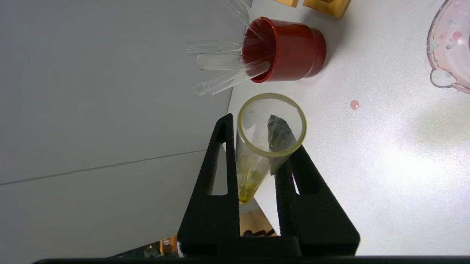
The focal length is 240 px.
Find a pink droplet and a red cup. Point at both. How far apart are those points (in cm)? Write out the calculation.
Pink droplet: pixel (354, 103), depth ≈ 29.5 cm
Red cup: pixel (296, 43), depth ≈ 28.9 cm
Difference across the image ≈ 10.4 cm
Depth difference = 29.5 - 28.9 = 0.6 cm
Distance = sqrt(difference across the image^2 + depth difference^2) = sqrt(10.4^2 + 0.6^2) = 10.4 cm
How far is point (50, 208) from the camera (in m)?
0.555
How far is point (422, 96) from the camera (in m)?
0.230
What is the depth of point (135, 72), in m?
0.447
